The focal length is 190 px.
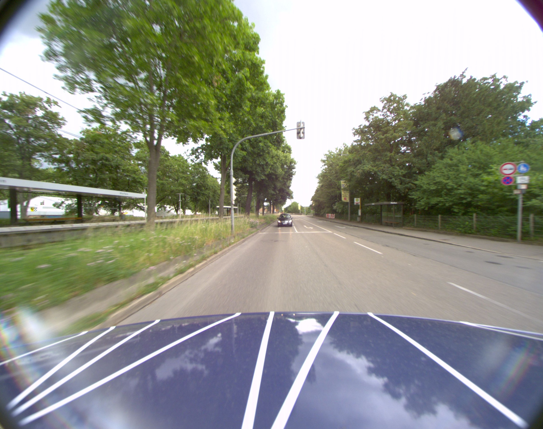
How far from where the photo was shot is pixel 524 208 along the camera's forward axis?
8661 mm

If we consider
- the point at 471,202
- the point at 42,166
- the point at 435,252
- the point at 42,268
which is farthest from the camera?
the point at 42,166

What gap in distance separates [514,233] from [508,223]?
519 millimetres

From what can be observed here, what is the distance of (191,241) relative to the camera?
6.33 metres

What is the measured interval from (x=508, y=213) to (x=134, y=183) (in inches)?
1259

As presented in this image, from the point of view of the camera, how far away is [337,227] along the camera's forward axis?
21292 mm

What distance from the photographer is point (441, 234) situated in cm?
1272

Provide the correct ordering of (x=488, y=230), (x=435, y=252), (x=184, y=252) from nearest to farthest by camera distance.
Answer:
(x=184, y=252)
(x=435, y=252)
(x=488, y=230)

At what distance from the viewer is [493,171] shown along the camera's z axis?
10.5m

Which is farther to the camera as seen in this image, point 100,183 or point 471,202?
point 100,183

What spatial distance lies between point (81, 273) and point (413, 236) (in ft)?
51.1

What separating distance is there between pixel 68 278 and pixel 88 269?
0.29m

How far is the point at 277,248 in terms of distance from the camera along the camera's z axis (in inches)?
357

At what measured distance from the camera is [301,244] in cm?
1006

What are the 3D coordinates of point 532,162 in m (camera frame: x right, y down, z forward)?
(14.53, -3.04, 10.68)

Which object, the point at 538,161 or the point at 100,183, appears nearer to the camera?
the point at 538,161

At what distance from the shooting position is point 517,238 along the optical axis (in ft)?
28.1

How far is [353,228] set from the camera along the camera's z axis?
19666mm

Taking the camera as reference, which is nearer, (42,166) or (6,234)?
(6,234)

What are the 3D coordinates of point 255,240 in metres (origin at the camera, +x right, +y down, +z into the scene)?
(-1.08, 1.52, 11.88)

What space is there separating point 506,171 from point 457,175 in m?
4.49

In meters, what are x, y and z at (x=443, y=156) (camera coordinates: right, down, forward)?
(13.84, -4.84, 15.46)

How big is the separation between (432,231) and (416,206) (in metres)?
2.06
